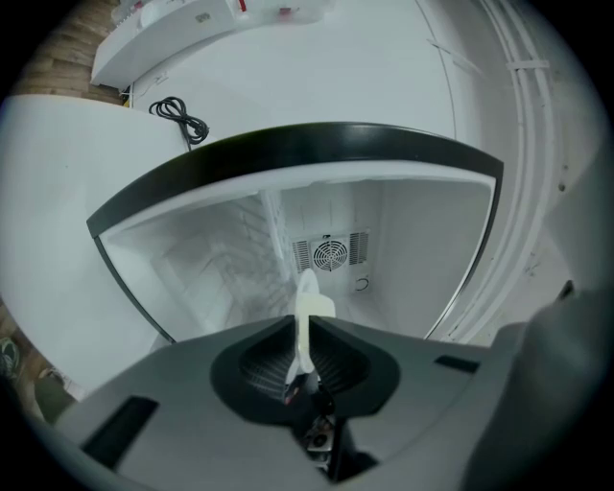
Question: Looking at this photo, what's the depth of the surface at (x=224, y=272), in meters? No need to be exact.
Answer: Depth: 0.30 meters.

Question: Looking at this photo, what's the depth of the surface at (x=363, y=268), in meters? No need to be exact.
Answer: Depth: 0.37 meters.

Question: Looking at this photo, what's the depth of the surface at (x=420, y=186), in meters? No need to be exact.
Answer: Depth: 0.18 meters.

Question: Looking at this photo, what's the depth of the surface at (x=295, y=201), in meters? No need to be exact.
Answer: Depth: 0.28 meters.

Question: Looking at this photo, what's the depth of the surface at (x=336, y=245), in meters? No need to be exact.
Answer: Depth: 0.32 meters.

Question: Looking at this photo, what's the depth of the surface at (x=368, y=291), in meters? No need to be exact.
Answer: Depth: 0.41 meters.

